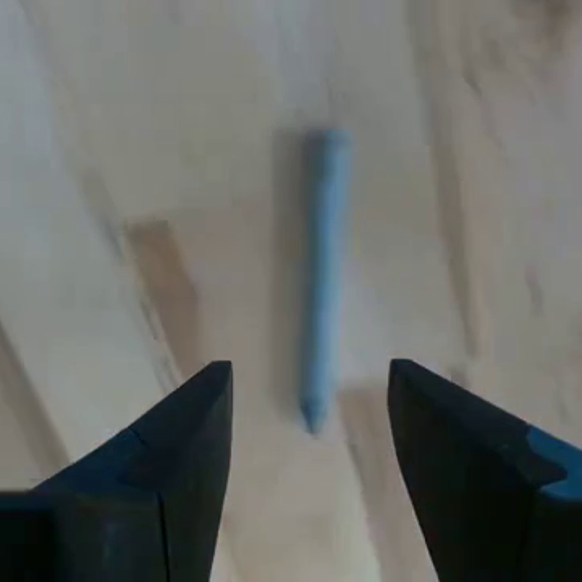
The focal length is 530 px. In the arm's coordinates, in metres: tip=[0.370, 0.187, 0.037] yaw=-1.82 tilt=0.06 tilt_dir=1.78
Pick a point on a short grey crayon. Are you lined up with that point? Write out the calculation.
Short grey crayon: at (320, 249)
Where the gripper would land: (313, 304)
Gap right in the image: about 0.001 m
Gap up in the image: about 0.016 m
Image right, in the arm's axes = (cos(yaw), sin(yaw)) = (cos(-1.82), sin(-1.82)) = (-0.247, -0.969)
Image up, in the arm's axes = (-sin(yaw), cos(yaw)) = (0.969, -0.247)
Move = gap right * image right + gap up * image up = 0.001 * (-0.247, -0.969) + 0.016 * (0.969, -0.247) = (0.015, -0.005) m
Goal = tip + move = (0.370, 0.187) + (0.015, -0.005) = (0.385, 0.182) m
Distance to move = sqrt(0.015^2 + (-0.005)^2) = 0.016 m
Lined up (within 0.02 m)? 0.016 < 0.02, so yes
